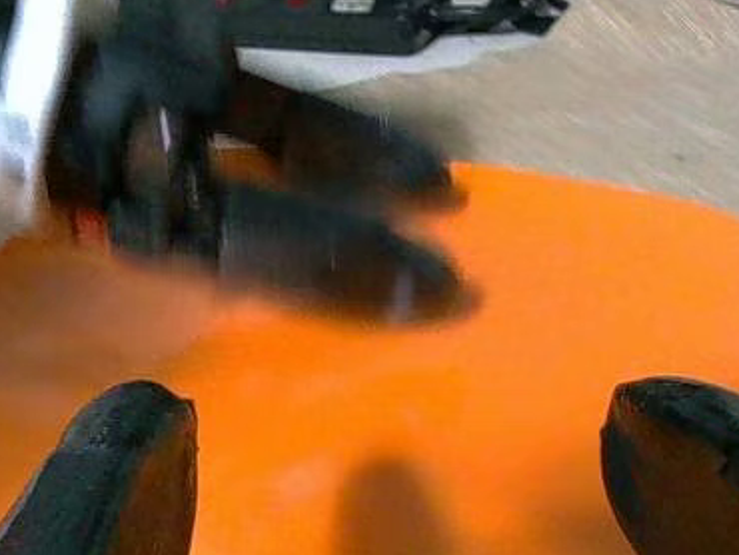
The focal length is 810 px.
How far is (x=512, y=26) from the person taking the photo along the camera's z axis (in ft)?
1.531

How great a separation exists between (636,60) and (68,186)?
0.917 ft

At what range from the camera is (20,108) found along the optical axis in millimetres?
188

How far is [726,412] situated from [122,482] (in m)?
0.060

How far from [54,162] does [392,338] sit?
3.74 inches

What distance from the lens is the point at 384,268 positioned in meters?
0.207

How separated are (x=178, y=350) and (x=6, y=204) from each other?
57mm

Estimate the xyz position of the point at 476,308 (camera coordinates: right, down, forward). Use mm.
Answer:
(28, 8, 214)

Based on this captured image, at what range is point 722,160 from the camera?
11.40 inches

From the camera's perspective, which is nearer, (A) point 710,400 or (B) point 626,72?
(A) point 710,400

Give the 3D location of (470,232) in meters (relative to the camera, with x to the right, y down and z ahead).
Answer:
(0.031, -0.013, 0.249)

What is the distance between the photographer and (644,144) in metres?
0.308

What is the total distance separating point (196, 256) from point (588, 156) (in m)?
0.165

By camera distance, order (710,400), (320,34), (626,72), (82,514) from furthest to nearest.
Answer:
(320,34)
(626,72)
(710,400)
(82,514)

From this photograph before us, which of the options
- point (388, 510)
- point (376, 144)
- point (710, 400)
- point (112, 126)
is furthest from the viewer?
point (376, 144)

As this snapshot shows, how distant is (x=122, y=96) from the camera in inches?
7.65

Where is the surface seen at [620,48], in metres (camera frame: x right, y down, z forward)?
(0.119, -0.108, 0.394)

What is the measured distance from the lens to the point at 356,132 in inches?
10.26

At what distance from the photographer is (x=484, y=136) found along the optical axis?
33.1 centimetres

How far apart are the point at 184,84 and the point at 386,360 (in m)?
0.086

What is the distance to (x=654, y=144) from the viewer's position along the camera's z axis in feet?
1.007

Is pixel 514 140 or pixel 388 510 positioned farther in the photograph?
pixel 514 140

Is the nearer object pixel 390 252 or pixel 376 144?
pixel 390 252
